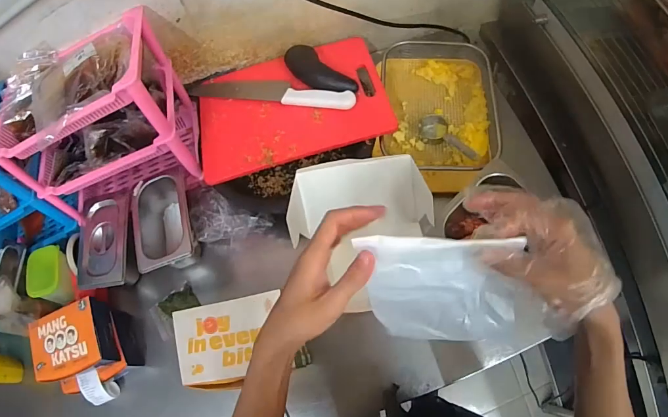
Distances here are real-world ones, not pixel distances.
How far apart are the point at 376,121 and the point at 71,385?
0.75m

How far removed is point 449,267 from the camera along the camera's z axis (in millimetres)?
317

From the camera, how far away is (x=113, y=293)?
0.74 meters

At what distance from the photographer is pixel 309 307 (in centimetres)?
31.5

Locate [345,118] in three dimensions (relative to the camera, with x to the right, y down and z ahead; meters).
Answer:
(0.019, -0.155, 0.690)

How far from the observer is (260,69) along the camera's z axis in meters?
0.85

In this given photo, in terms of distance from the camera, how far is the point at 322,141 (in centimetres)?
67.6

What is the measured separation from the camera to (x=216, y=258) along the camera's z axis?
0.72 metres

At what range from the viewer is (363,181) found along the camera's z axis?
59.6cm

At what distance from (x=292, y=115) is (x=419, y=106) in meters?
0.25

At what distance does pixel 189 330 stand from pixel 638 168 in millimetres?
724

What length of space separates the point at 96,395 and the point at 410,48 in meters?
0.94

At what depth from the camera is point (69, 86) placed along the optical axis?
0.47 metres

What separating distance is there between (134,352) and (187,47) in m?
0.57

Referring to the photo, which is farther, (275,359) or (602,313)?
(275,359)

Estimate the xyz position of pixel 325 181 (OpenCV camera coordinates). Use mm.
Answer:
(-13, -40, 600)

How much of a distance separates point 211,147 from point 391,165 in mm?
338

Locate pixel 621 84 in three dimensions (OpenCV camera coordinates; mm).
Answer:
(473, -209, 522)

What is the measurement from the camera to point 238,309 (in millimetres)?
535
